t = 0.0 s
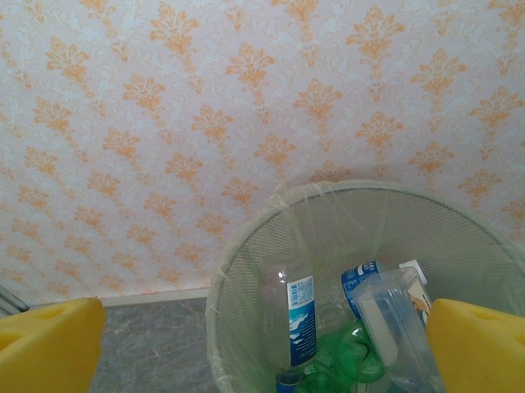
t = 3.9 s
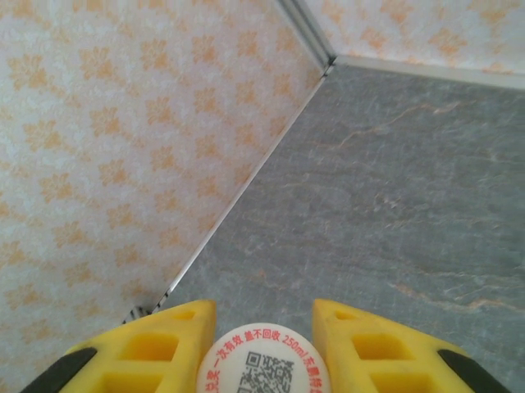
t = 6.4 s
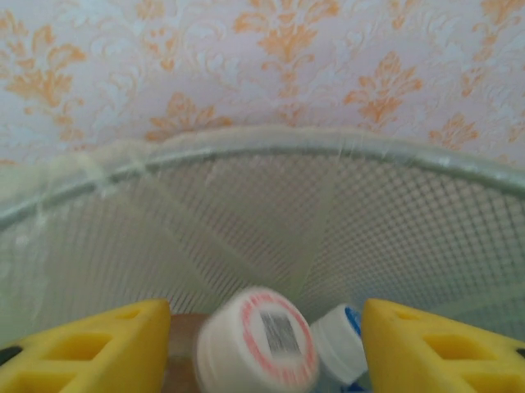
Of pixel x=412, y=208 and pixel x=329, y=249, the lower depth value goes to pixel x=412, y=208.
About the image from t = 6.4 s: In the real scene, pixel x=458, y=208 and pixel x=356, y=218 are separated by 3.3cm, point to point.
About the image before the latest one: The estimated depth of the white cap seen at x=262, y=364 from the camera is 7.1cm.
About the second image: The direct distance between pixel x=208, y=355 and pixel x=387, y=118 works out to 54.8cm.
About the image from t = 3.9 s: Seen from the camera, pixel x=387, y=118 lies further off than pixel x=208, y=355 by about 47.4cm.
